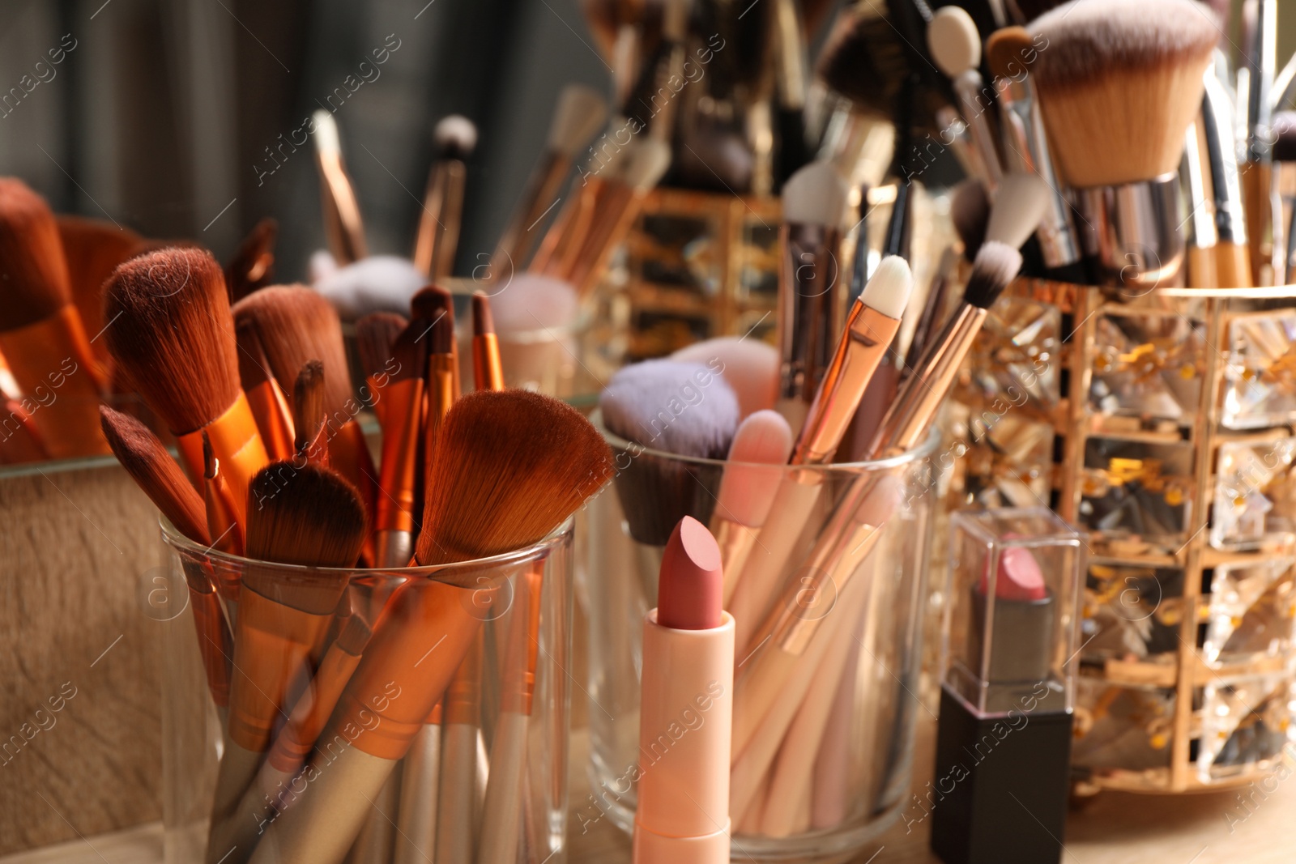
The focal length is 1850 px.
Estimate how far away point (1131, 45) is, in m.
0.47
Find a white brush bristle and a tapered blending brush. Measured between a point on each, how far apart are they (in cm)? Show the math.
White brush bristle: at (671, 408), depth ≈ 48.6 cm
Tapered blending brush: at (820, 438), depth ≈ 47.4 cm
Difference across the image ≈ 3.9 cm
Depth difference = 48.6 − 47.4 = 1.2 cm
Total distance = √(difference across the image² + depth difference²) = √(3.9² + 1.2²) = 4.1 cm
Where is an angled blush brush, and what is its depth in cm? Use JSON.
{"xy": [185, 356], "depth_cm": 42.7}
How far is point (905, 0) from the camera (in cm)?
55.0
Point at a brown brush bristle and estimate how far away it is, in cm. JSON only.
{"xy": [507, 473], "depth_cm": 41.9}
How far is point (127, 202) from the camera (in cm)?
59.9
